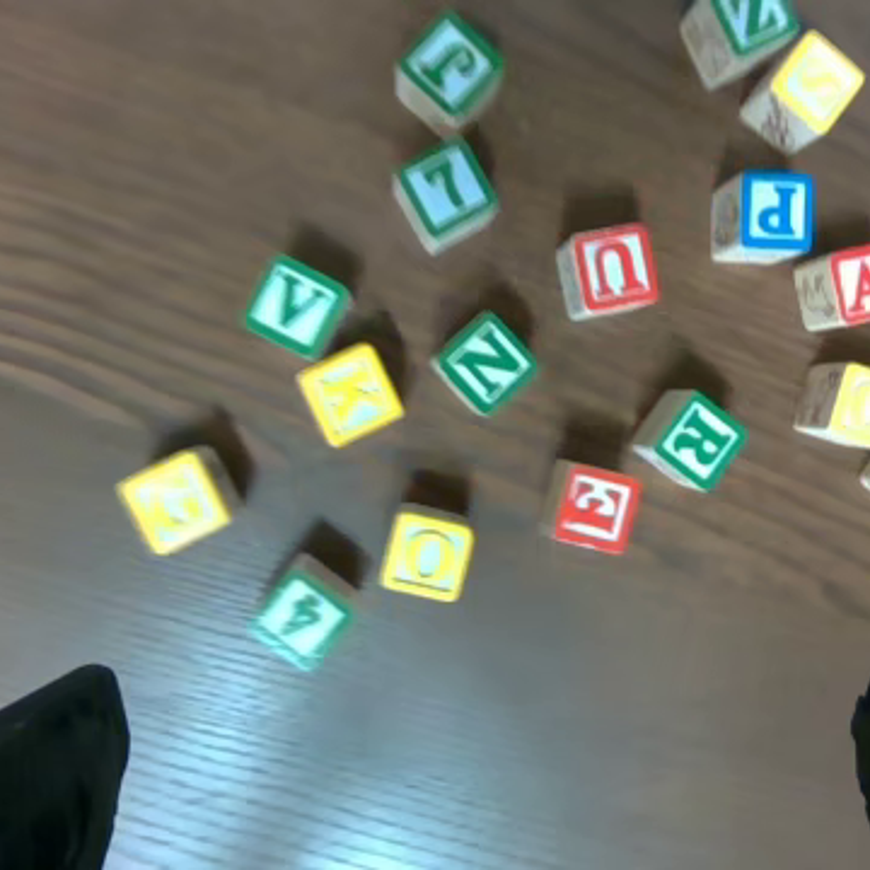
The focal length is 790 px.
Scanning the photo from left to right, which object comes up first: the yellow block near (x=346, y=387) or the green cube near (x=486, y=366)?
The yellow block
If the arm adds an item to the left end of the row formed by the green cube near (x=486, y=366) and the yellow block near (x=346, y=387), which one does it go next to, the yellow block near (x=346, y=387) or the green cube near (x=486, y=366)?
The yellow block
